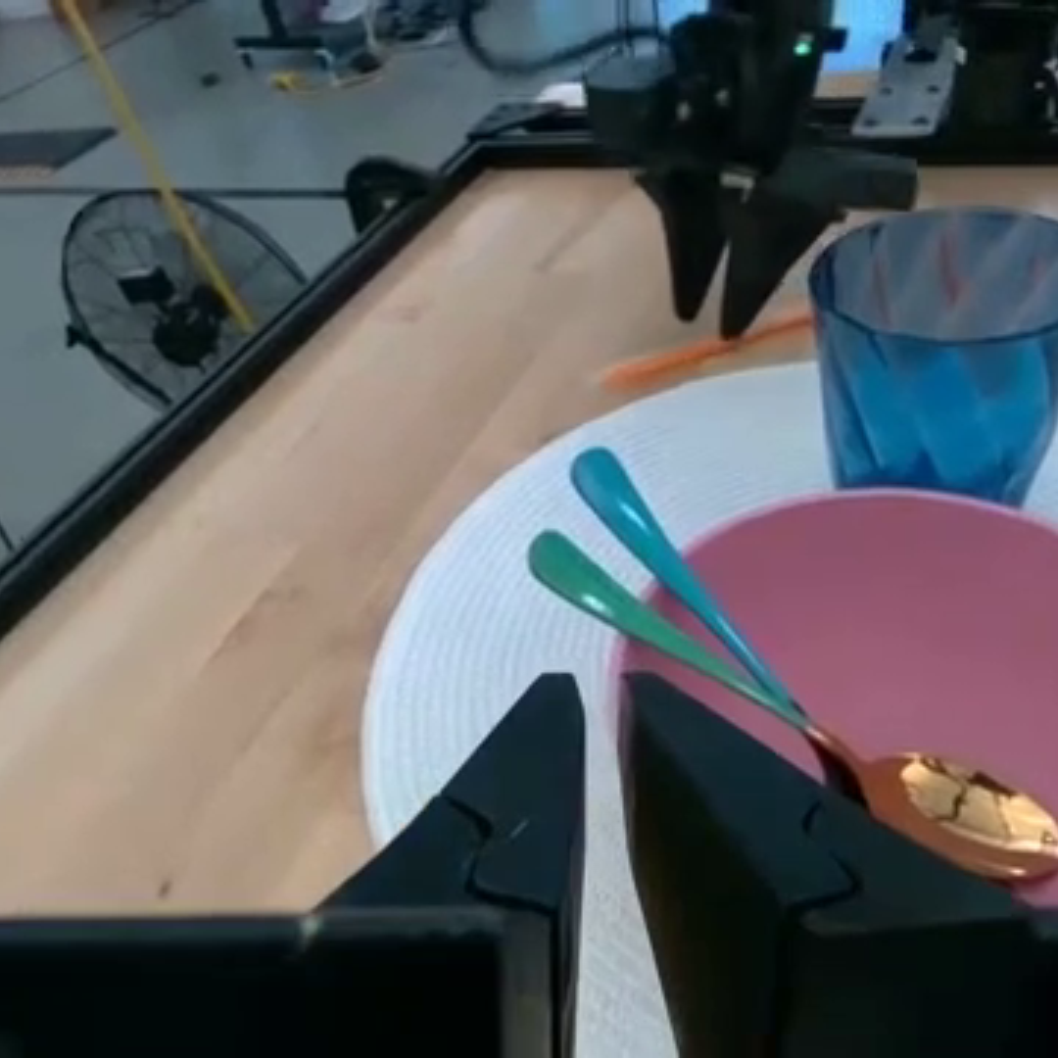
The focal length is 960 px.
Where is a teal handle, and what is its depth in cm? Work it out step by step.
Location: (562, 568)
Opposite edges: (530, 544), (743, 696)
Apparent size = sqrt((743 - 530)^2 + (696 - 544)^2) = 262 px
Real size ≈ 7.6 cm
Distance from the camera = focal length * real size / apparent size = 960 * 7.6 / 262 = 27.8 cm
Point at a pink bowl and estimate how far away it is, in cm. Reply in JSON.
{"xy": [968, 642], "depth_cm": 28.8}
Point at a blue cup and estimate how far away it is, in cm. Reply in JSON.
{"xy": [959, 292], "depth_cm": 33.4}
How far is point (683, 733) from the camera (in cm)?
8.8
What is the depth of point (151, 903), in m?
0.322
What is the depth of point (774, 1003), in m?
0.062
